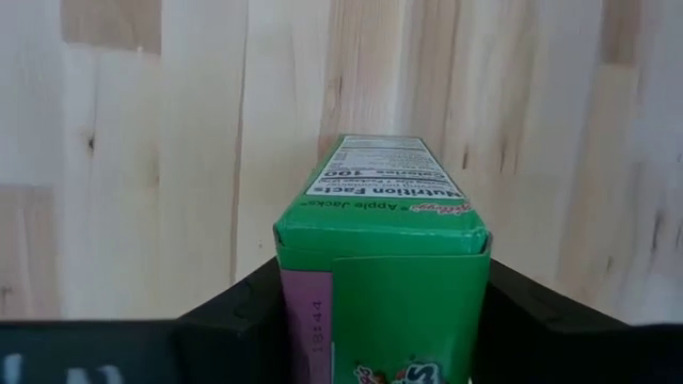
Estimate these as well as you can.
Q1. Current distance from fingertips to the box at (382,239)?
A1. It's 47 mm.

